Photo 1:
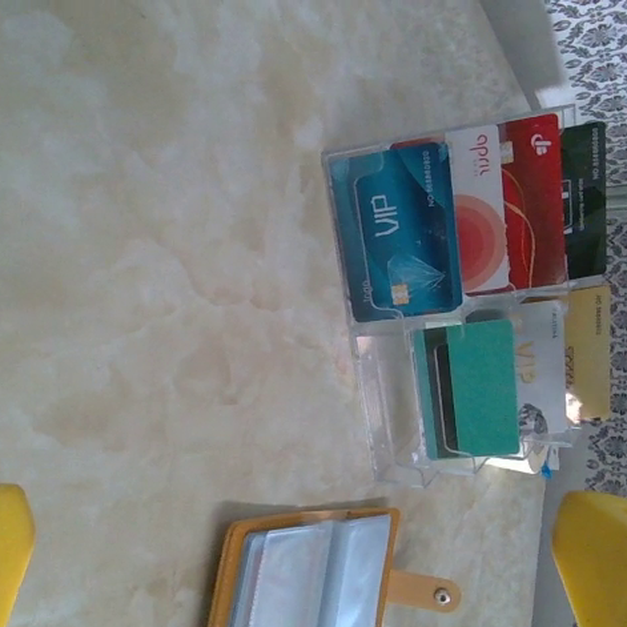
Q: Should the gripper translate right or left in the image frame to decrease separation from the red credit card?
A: Right
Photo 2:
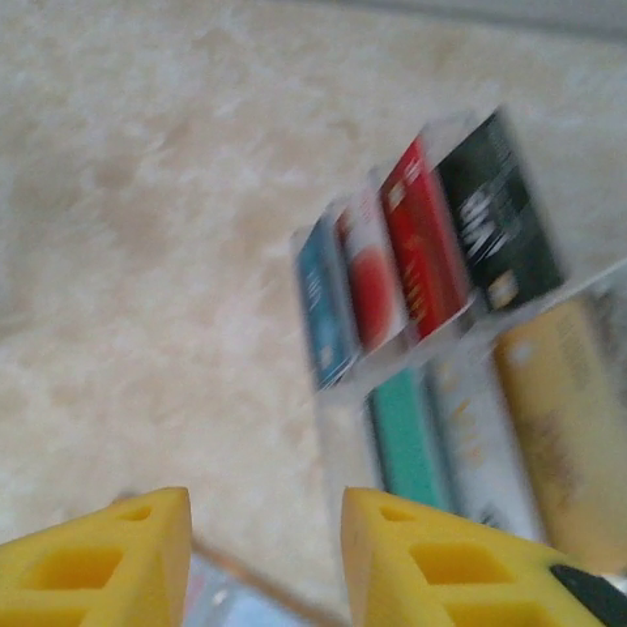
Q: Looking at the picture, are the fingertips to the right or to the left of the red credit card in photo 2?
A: Left
